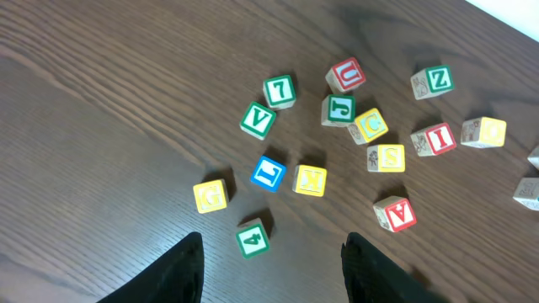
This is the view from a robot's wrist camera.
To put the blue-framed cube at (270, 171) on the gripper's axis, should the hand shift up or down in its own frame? down
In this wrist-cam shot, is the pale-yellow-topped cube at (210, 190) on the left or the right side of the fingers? left
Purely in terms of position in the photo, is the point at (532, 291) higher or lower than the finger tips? lower
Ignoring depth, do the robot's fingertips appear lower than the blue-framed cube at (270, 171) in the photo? yes
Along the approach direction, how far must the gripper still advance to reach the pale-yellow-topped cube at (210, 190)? 16.8 cm
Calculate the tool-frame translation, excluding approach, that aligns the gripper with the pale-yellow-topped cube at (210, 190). 6.3 cm left and 9.0 cm down
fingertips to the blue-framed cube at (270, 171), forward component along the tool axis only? 18.1 cm
